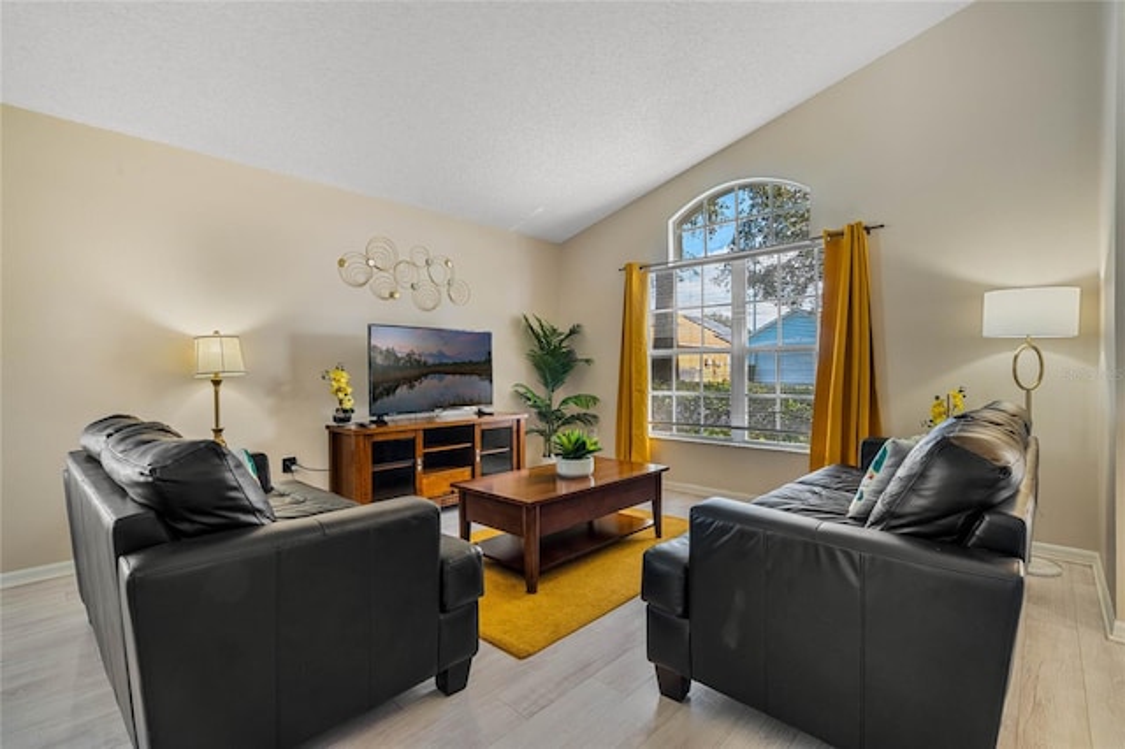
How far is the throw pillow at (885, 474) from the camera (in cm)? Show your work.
Edges: (902, 438), (850, 519)
Real size ≈ 32.4 cm
Apparent size = sqrt((902 - 850)^2 + (519 - 438)^2) = 96 px
Focal length ≈ 540 px
Depth = focal length * real size / apparent size = 540 * 32.4 / 96 = 182.2 cm
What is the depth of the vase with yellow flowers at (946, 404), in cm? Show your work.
Edges: (962, 387), (927, 427)
Real size ≈ 32.7 cm
Apparent size = sqrt((962 - 927)^2 + (427 - 387)^2) = 53 px
Depth = focal length * real size / apparent size = 540 * 32.7 / 53 = 333.2 cm
